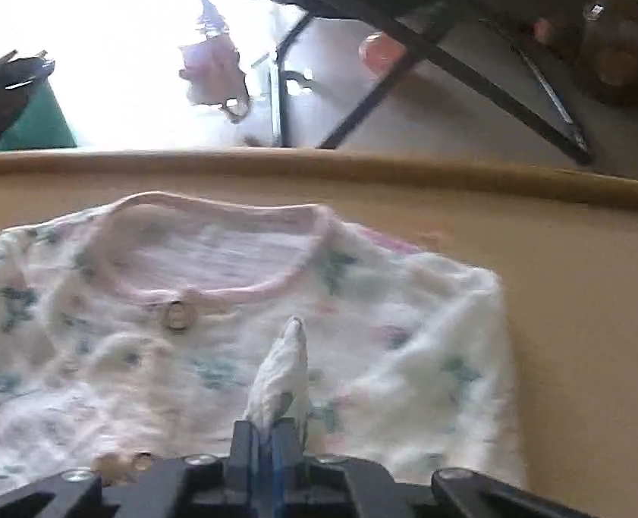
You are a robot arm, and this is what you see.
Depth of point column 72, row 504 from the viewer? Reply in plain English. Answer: Around 2.8 inches.
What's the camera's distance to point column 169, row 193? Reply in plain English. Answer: It's about 12.2 inches away.
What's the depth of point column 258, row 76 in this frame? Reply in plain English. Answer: Its depth is about 48.7 inches.
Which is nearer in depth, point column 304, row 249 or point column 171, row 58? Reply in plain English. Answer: Should be point column 304, row 249.
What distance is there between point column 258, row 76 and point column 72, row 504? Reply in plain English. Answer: Best guess: 49.4 inches.
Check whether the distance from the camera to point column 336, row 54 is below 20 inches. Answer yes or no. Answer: No
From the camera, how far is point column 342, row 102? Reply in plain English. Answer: I'd say 43.8 inches.
